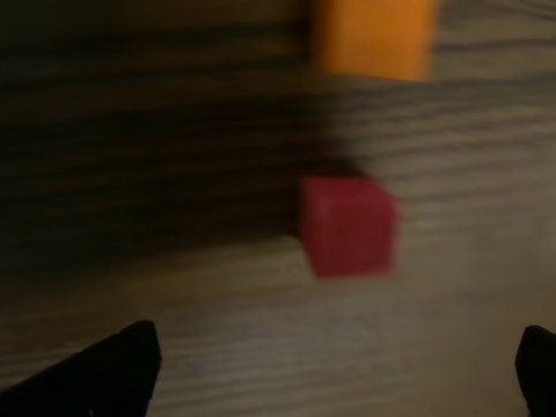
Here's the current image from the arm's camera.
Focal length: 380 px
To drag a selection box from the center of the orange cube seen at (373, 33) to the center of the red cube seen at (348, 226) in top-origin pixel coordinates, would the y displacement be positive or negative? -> positive
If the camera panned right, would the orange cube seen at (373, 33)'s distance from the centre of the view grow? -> no
